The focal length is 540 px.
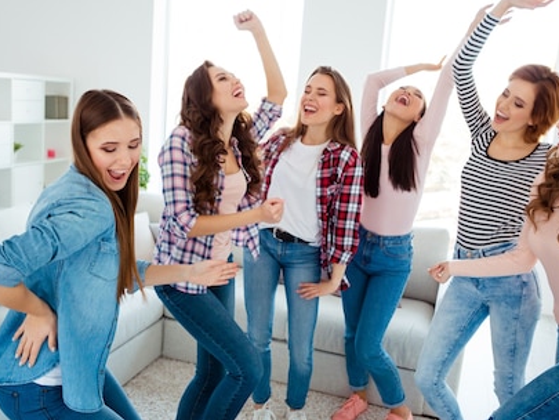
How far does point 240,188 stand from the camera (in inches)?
72.0

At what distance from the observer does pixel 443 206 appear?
464 cm

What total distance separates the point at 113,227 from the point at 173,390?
1596mm

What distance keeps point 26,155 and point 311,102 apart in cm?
420

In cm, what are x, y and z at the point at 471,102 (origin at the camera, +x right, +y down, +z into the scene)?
(72, -40, 198)

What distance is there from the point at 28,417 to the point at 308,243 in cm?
109

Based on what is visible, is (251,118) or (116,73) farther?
(116,73)

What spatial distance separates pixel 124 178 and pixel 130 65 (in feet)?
13.1

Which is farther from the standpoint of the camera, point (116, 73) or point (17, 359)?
point (116, 73)

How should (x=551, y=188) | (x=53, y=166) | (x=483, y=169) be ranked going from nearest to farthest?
(x=551, y=188), (x=483, y=169), (x=53, y=166)

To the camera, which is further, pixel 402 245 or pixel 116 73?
pixel 116 73

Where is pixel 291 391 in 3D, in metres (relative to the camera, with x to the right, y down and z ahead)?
(0.05, 0.76, 2.27)

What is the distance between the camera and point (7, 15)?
5307 millimetres

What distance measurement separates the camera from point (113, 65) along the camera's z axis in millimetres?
5059

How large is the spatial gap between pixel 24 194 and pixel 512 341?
4.66 meters

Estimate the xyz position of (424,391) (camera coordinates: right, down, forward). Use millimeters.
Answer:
(540, 674, 1996)

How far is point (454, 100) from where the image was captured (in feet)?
14.6

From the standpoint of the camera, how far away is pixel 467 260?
1.78 meters

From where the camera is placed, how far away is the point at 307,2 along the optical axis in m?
4.43

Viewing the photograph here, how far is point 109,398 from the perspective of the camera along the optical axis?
149 centimetres

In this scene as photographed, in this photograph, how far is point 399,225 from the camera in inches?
82.7

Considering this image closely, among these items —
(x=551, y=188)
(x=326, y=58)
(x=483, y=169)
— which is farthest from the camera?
(x=326, y=58)

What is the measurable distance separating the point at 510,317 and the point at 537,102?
722 mm
